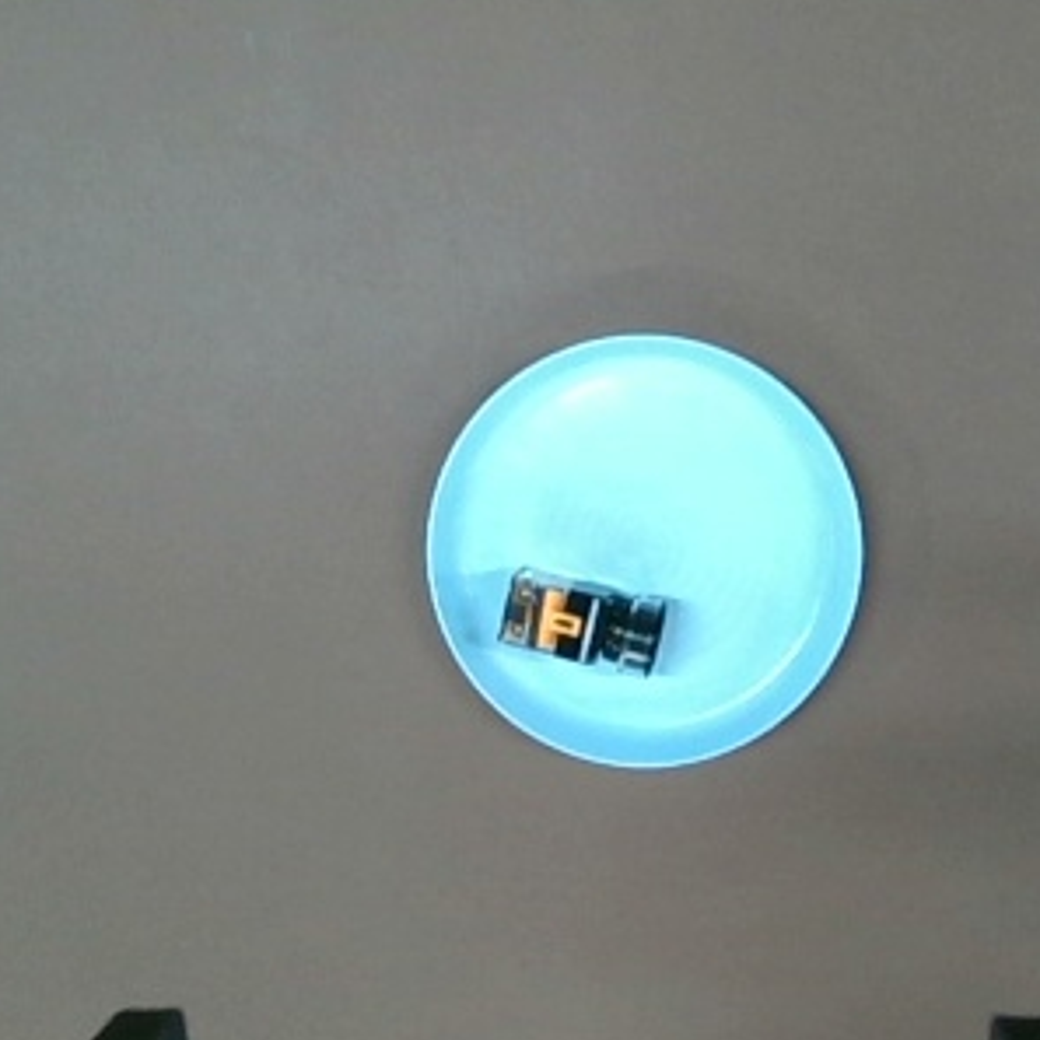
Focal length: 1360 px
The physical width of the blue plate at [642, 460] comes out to 18.6 cm.
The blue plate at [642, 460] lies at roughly 59.0 cm from the camera.
